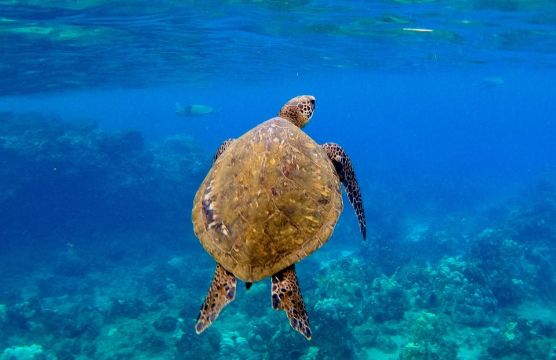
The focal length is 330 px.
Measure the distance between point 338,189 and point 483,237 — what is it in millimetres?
17058

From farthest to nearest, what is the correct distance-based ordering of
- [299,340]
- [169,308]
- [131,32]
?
[131,32]
[169,308]
[299,340]

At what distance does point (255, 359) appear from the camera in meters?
9.63

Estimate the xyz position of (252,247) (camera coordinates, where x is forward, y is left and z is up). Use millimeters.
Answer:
(3277, 248, -664)

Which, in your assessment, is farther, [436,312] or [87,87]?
[87,87]

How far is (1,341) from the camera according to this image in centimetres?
1149

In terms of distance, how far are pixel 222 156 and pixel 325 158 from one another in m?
1.29

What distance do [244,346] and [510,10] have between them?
1821 cm

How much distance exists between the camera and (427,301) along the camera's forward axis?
12.1 m

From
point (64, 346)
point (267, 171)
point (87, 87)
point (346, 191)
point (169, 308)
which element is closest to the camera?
point (267, 171)

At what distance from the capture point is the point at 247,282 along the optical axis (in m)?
3.47

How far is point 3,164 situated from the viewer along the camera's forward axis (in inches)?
859

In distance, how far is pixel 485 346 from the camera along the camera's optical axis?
33.0ft

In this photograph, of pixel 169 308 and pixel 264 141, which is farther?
pixel 169 308

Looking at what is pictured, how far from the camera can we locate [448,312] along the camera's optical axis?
1159 centimetres

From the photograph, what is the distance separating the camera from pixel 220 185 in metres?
3.68

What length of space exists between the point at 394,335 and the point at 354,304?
1.60 m

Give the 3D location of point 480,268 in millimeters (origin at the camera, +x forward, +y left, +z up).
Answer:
(13578, -8277, -3625)

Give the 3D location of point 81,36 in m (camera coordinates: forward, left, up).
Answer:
(16.80, 9.89, 7.26)

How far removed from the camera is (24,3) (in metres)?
12.0

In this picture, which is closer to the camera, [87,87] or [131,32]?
[131,32]

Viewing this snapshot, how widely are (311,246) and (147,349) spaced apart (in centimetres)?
967

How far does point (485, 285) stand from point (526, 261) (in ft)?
16.0
